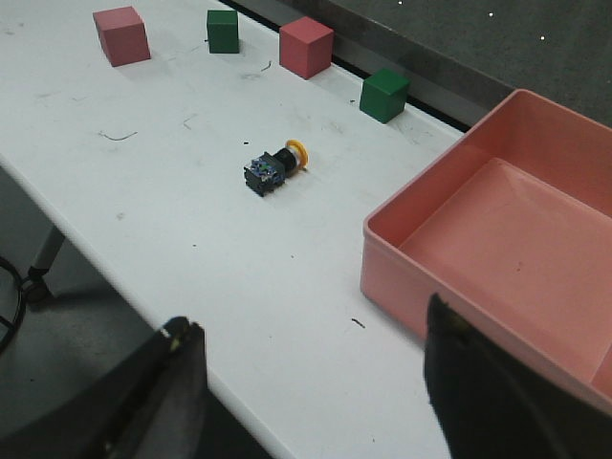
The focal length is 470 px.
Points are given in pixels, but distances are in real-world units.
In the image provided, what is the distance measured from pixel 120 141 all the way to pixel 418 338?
1.445ft

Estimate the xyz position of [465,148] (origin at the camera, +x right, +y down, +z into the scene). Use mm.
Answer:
(178, -76, 520)

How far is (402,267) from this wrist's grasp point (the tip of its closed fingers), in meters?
0.298

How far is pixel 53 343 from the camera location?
47.98 inches

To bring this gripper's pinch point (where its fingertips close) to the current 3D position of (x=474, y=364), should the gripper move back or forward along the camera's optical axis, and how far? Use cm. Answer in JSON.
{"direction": "back", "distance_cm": 3.1}

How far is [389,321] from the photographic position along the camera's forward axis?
1.529ft

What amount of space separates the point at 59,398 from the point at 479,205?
1.066m

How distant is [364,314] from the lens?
1.543 ft

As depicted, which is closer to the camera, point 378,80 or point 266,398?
point 266,398

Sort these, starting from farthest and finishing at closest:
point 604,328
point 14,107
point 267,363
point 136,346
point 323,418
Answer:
1. point 136,346
2. point 14,107
3. point 604,328
4. point 267,363
5. point 323,418

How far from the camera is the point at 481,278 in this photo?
50.1 cm

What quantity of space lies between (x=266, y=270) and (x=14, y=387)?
0.984 metres

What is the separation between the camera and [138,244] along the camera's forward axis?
20.00 inches

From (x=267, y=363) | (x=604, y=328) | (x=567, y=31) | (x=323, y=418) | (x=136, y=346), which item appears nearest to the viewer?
(x=323, y=418)

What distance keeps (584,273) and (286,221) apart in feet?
1.087

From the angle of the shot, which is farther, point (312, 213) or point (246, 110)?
point (246, 110)

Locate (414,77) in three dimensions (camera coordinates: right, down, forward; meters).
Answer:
(0.160, -0.201, 0.678)

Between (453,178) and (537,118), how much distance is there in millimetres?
131

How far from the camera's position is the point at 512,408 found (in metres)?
0.073

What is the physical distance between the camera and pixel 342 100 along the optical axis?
0.705 meters

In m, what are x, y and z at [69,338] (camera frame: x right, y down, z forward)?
(-0.606, 0.310, 1.230)

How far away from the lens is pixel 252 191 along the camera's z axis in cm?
57.3

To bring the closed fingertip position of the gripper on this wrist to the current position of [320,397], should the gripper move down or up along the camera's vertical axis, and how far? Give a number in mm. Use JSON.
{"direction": "down", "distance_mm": 125}

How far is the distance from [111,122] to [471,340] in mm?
635

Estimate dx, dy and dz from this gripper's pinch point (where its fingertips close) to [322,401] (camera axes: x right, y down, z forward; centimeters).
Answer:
(1.4, 12.7, 29.5)

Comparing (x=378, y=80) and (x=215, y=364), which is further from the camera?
(x=378, y=80)

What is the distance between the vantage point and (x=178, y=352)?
9.6 centimetres
